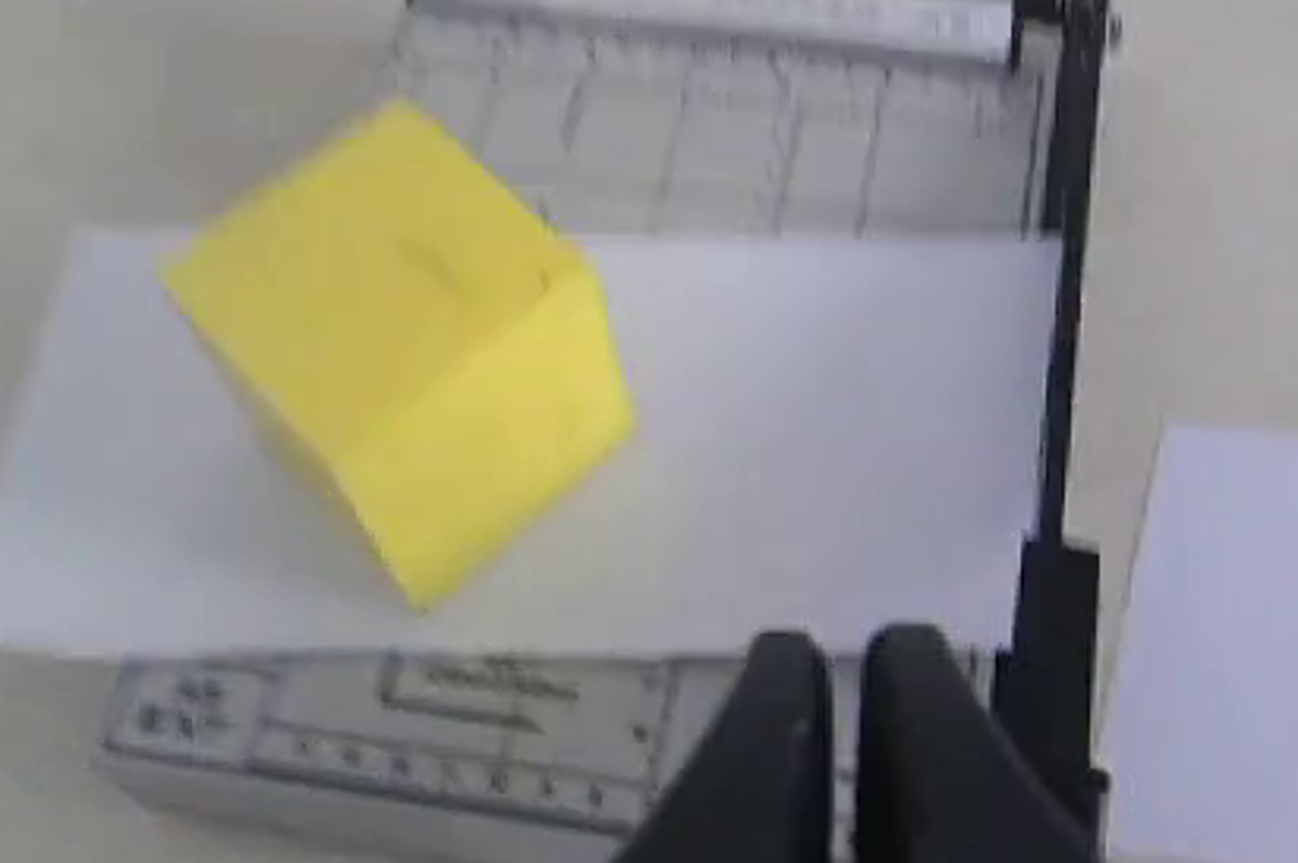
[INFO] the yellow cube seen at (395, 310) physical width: 6 centimetres.
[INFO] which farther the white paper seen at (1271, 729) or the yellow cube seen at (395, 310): The white paper.
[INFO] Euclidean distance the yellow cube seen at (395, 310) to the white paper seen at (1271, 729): 21 centimetres.
